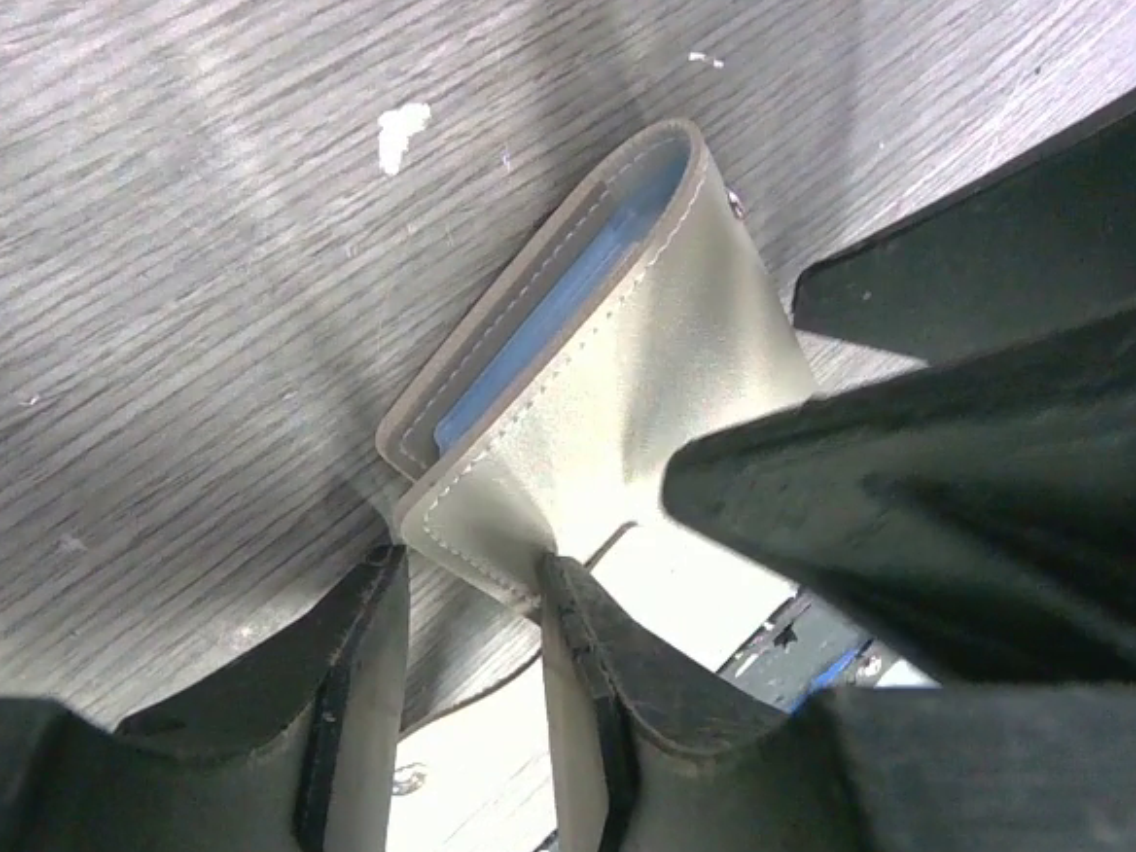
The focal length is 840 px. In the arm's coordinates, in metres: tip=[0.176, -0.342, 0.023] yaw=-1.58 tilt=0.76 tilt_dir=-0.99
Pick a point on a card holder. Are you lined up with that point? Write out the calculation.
Card holder: pixel (619, 353)
Going straight down, the gripper lands at: (466, 566)
Offset right in the image ~ 0.021 m
Offset up in the image ~ 0.039 m
Image right, in the arm's axes = (cos(yaw), sin(yaw)) = (cos(-1.58), sin(-1.58)) = (-0.009, -1.000)
Image up, in the arm's axes = (-sin(yaw), cos(yaw)) = (1.000, -0.009)
Move = offset right * image right + offset up * image up = 0.021 * (-0.009, -1.000) + 0.039 * (1.000, -0.009) = (0.039, -0.021) m
New position = tip + move = (0.176, -0.342) + (0.039, -0.021) = (0.215, -0.363) m
Length of the move = sqrt(0.039**2 + (-0.021)**2) = 0.044 m
Lined up (within 0.02 m)? 0.044 >= 0.02, so no
